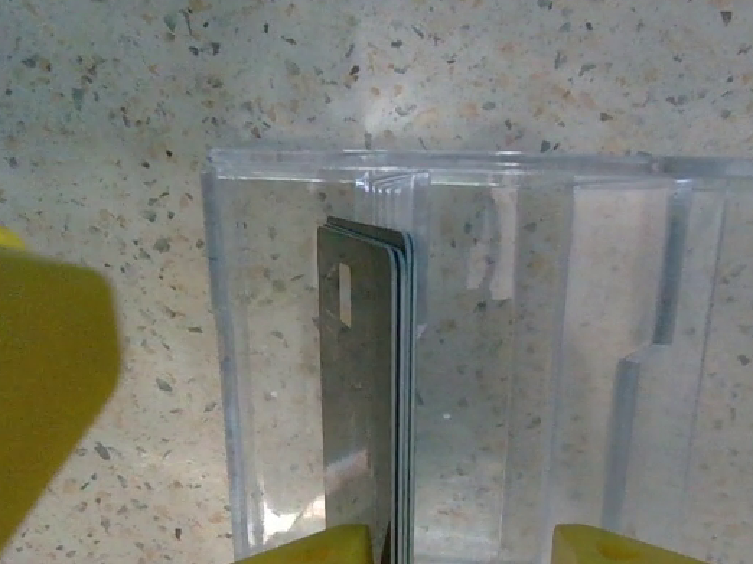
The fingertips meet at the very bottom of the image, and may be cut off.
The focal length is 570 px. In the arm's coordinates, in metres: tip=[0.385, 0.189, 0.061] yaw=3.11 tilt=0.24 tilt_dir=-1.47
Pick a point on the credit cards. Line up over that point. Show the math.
Credit cards: at (368, 408)
Where the gripper would land: (466, 438)
Offset right in the image ≈ -0.015 m
Offset up in the image ≈ 0.024 m
Image right, in the arm's axes = (cos(yaw), sin(yaw)) = (cos(3.11), sin(3.11)) = (-1.000, 0.032)
Image up, in the arm's axes = (-sin(yaw), cos(yaw)) = (-0.032, -1.000)
Move = offset right × image right + offset up × image up = -0.015 × (-1.000, 0.032) + 0.024 × (-0.032, -1.000) = (0.014, -0.024) m
Goal = tip + move = (0.385, 0.189) + (0.014, -0.024) = (0.399, 0.165) m
Distance to move = √(0.014² + (-0.024)²) = 0.028 m
Lined up before moving (within 0.02 m)? 0.028 ≥ 0.02, so no
